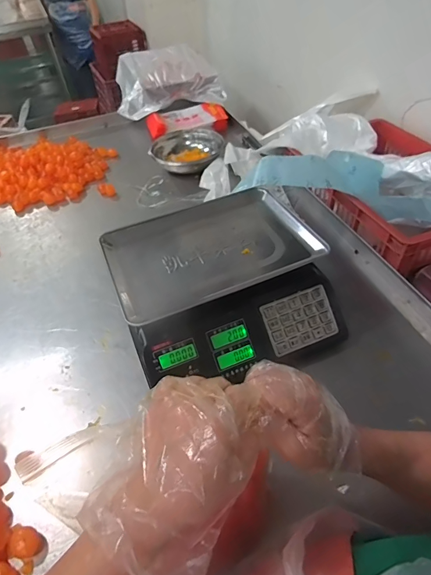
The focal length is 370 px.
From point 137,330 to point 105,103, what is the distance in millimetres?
2374

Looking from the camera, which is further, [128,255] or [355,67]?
[355,67]

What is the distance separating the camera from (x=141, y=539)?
0.237 m

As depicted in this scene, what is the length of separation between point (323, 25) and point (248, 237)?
1.001 metres

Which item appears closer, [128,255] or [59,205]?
[128,255]

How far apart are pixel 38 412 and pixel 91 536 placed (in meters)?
0.398

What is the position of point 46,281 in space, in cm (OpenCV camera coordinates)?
(-36.3, -1.2, 79.1)

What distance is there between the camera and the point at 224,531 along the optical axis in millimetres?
357

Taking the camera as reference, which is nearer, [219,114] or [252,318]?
[252,318]

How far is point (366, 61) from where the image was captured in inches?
41.52

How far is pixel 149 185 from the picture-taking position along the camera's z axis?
1006mm

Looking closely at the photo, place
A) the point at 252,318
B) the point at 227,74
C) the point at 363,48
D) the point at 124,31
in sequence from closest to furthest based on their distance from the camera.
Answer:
the point at 252,318 < the point at 363,48 < the point at 227,74 < the point at 124,31

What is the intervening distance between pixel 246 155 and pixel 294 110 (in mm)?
636

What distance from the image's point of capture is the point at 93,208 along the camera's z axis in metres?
0.974

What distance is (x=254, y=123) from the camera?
6.273 ft

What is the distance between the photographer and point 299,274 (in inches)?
23.62

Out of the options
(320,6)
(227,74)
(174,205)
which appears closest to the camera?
(174,205)

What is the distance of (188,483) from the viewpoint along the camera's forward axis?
0.247 meters

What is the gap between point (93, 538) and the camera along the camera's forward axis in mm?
241

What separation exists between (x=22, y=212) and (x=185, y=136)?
0.514 metres

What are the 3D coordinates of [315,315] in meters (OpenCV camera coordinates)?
(0.163, 0.046, 0.603)

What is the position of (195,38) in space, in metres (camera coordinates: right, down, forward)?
(-0.117, -1.470, 2.173)

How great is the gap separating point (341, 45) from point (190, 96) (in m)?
0.537
